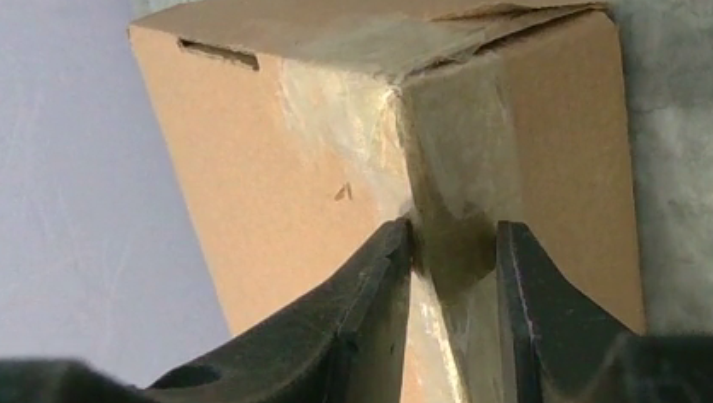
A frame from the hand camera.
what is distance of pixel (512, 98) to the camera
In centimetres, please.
The depth is 13.9 cm.
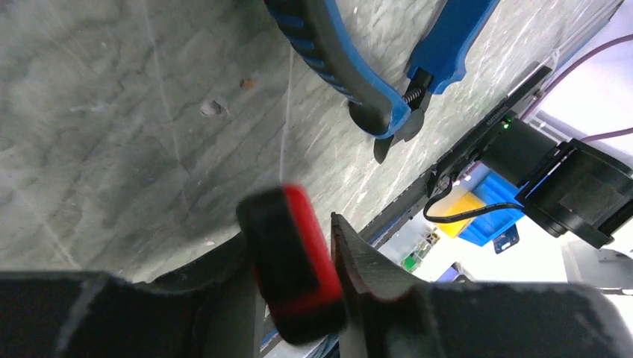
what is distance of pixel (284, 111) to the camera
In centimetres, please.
The depth is 11.3 cm.
